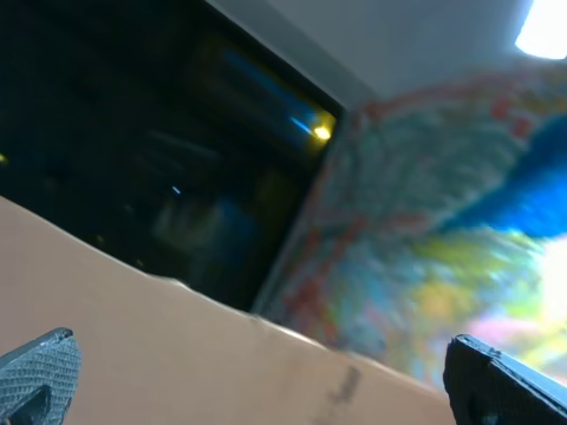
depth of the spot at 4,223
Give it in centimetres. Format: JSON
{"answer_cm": 49.4}
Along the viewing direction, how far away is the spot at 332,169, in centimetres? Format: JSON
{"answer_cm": 260.5}
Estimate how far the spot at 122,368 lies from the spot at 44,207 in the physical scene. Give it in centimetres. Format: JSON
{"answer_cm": 193.7}
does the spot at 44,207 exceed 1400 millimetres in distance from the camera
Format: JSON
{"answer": true}
